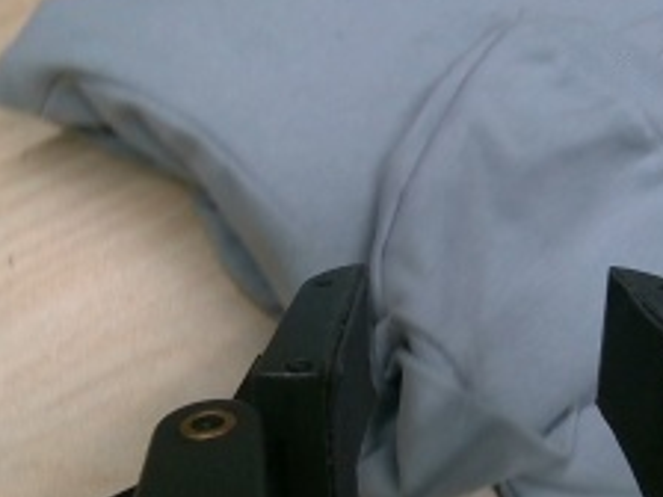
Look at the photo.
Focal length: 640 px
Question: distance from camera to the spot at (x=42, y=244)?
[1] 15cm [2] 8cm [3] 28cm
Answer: 1

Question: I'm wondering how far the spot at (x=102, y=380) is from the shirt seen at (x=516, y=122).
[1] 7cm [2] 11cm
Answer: 2

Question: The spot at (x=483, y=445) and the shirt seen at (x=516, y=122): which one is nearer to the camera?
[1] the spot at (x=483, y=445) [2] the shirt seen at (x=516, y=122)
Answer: 1

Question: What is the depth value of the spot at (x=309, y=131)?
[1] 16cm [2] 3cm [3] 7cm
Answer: 1

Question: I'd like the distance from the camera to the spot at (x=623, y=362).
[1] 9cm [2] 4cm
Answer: 1

